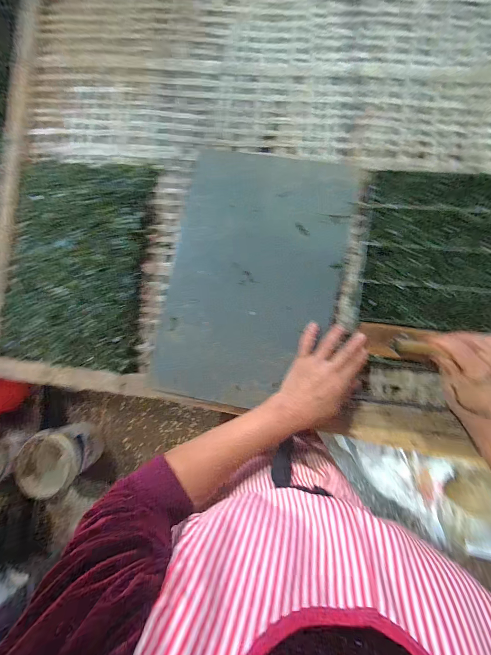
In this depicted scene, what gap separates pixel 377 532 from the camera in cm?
24.0

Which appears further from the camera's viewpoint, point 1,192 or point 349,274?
point 1,192

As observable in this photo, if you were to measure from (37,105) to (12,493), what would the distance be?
1.761m

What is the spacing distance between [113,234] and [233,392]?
34.0 cm

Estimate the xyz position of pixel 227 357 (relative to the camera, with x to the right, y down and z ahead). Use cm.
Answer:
(-3.0, 4.9, 42.6)

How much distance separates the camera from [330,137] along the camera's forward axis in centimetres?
44.5

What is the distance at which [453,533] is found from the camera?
58.6 cm

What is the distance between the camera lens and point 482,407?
34.0 centimetres

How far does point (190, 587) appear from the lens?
0.152m

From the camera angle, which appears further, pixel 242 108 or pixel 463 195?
pixel 242 108

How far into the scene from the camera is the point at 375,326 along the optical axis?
40.9 centimetres

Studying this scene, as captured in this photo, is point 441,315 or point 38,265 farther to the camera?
point 38,265

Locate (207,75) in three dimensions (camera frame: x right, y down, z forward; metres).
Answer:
(-0.069, -0.455, 0.469)

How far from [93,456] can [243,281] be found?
1.487 m

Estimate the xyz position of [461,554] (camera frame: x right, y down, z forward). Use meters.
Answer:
(0.471, 0.495, 0.566)

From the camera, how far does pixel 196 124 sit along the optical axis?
18.27 inches

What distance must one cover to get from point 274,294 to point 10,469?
4.968ft

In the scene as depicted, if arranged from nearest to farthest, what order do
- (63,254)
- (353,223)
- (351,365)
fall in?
1. (351,365)
2. (353,223)
3. (63,254)

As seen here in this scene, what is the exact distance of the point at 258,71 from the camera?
466mm

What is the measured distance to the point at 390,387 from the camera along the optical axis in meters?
0.427

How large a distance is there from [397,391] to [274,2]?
28.71 inches

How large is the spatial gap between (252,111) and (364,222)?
0.284m

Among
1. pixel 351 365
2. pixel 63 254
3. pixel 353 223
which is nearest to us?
pixel 351 365
